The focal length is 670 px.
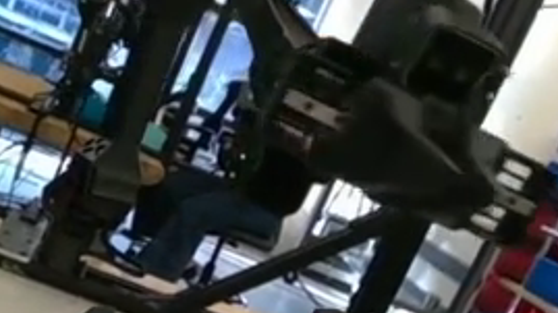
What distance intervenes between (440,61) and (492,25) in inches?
15.81

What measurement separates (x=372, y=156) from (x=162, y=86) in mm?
379

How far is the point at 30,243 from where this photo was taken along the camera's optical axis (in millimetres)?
753

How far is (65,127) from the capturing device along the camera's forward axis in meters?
1.964

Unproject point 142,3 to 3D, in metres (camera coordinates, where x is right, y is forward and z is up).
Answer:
(-0.146, 0.713, 0.162)

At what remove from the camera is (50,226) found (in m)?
0.731

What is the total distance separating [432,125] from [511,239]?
8.5cm

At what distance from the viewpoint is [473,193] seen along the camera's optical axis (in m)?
0.375

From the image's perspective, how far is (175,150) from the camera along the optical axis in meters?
2.392

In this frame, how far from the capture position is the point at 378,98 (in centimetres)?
39.6

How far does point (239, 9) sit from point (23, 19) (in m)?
4.151

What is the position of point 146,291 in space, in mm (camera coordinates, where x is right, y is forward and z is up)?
(-162, 797, -164)

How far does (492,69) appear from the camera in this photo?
437mm

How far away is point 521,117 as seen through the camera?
4.363m

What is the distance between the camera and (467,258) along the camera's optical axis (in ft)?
13.071

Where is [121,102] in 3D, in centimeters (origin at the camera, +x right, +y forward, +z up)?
(-17.0, 71.1, 5.8)

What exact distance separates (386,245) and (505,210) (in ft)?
1.403

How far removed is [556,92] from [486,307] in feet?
4.435
